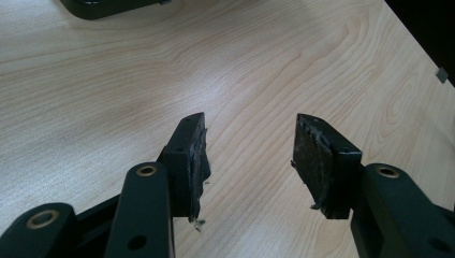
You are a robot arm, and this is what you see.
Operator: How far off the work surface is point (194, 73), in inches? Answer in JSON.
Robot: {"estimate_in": 0.0}
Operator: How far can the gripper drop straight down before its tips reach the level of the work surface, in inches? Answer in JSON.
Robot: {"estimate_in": 2.0}
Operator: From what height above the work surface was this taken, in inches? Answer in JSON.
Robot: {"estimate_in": 5.5}
